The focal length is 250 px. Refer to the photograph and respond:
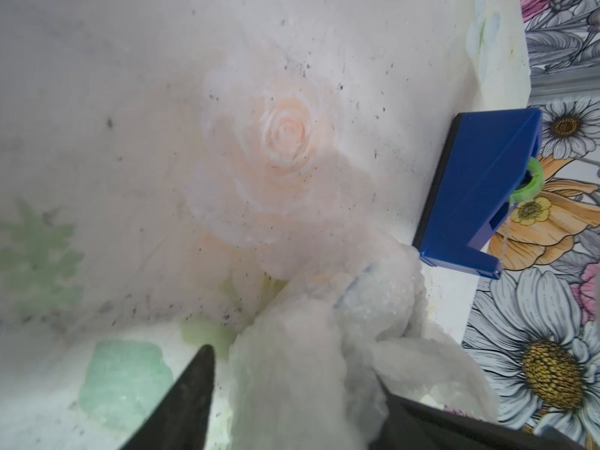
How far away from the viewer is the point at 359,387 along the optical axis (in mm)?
86

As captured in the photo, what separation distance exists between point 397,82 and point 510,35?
32.2 centimetres

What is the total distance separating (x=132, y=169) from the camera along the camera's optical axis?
8.1 cm

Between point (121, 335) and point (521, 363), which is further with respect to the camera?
point (521, 363)

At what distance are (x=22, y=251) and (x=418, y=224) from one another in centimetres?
27.9

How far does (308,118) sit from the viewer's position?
0.129 metres

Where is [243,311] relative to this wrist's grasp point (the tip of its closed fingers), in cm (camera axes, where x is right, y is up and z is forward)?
(-2.2, 0.7, 3.1)

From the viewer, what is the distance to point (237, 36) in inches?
3.75

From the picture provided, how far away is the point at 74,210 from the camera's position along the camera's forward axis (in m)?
0.073

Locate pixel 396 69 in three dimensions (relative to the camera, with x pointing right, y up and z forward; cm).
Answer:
(6.5, 10.0, 17.6)

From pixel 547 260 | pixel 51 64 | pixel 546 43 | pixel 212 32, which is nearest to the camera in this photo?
pixel 51 64

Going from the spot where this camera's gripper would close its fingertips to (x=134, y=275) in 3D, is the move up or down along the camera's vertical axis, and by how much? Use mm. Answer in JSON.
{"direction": "up", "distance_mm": 31}

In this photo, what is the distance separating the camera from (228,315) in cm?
12.1

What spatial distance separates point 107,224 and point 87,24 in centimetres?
5.6

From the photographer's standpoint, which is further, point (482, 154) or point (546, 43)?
point (546, 43)

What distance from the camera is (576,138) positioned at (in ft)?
1.781

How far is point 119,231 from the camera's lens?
8.3cm

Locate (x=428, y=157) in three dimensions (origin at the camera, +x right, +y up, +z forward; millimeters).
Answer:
(119, 60, 246)

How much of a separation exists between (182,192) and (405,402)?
0.394 ft

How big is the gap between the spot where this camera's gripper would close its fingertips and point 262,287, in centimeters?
4.2

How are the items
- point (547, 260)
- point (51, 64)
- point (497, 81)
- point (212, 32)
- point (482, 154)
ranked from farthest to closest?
1. point (547, 260)
2. point (497, 81)
3. point (482, 154)
4. point (212, 32)
5. point (51, 64)

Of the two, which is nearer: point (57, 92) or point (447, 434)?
point (57, 92)

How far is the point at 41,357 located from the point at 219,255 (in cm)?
6.4

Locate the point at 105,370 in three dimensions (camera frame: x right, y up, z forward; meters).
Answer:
(-0.072, -0.051, 0.089)

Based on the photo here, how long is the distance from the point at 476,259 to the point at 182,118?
10.15 inches

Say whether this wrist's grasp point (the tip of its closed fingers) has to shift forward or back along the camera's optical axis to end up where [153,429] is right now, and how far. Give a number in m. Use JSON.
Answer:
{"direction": "back", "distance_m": 0.038}

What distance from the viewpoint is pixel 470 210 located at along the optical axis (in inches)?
9.60
